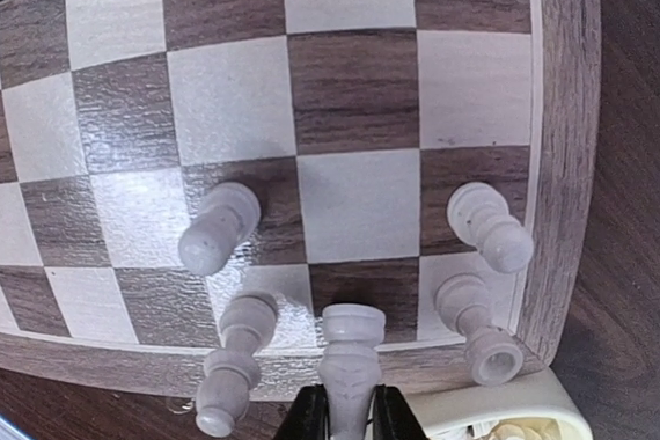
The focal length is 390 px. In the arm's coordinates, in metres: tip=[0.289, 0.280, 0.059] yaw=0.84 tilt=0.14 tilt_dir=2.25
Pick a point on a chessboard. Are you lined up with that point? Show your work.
Chessboard: at (352, 70)
Going straight down, the gripper lands at: (349, 405)
Error right in the picture ≈ 0.002 m
Error up in the picture ≈ 0.081 m
Picture right, in the arm's axes = (cos(yaw), sin(yaw)) = (cos(0.84), sin(0.84)) = (0.667, 0.745)
Picture up, in the arm's axes = (-sin(yaw), cos(yaw)) = (-0.745, 0.667)
Move = error right × picture right + error up × picture up = 0.002 × (0.667, 0.745) + 0.081 × (-0.745, 0.667) = (-0.059, 0.056) m
New position = tip + move = (0.289, 0.280) + (-0.059, 0.056) = (0.230, 0.336) m
Distance to move = √((-0.059)² + 0.056²) = 0.081 m
Lined up (within 0.02 m)? 0.081 ≥ 0.02, so no
